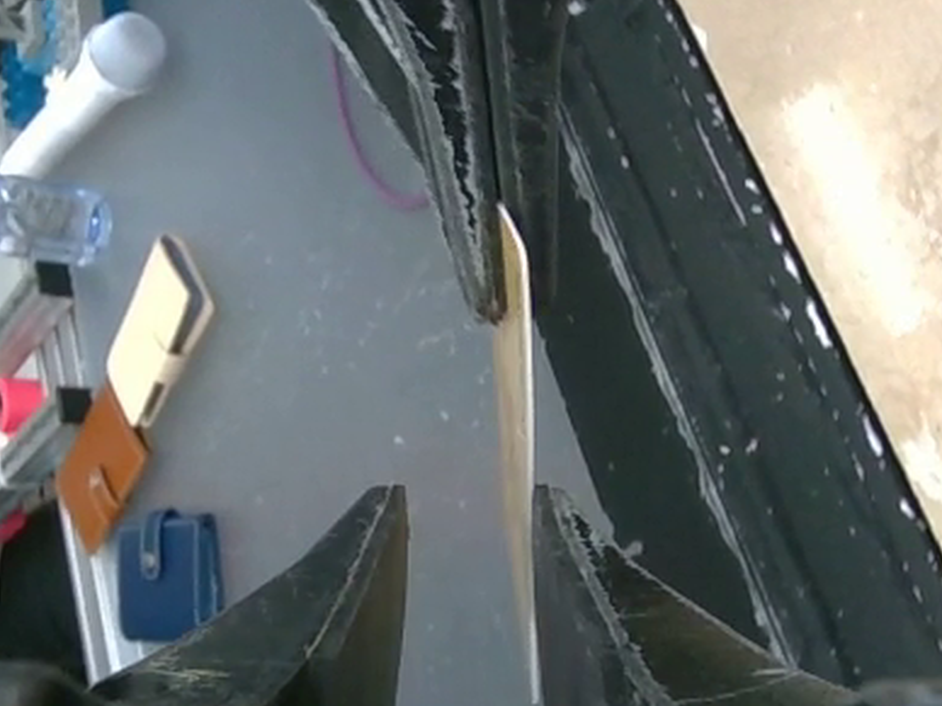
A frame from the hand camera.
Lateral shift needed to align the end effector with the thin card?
0.3 in right
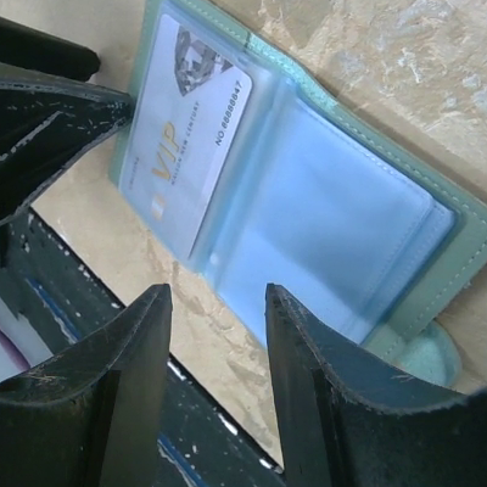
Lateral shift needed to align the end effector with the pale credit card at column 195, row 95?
0.3 in left
